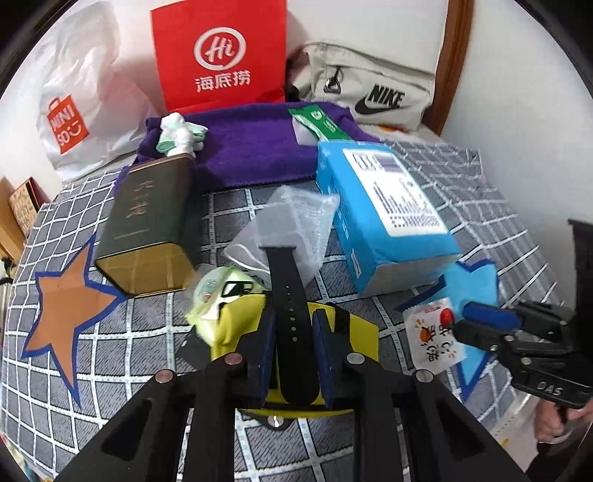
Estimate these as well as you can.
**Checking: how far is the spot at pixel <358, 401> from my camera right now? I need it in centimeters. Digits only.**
6.1

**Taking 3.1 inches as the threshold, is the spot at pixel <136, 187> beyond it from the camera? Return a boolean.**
true

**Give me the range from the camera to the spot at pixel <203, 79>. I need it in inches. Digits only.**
11.1

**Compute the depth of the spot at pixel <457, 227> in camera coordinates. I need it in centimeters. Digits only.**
23.2

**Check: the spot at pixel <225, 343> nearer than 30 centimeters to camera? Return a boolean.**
true

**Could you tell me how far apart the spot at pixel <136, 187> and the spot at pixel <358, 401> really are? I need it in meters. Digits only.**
0.217

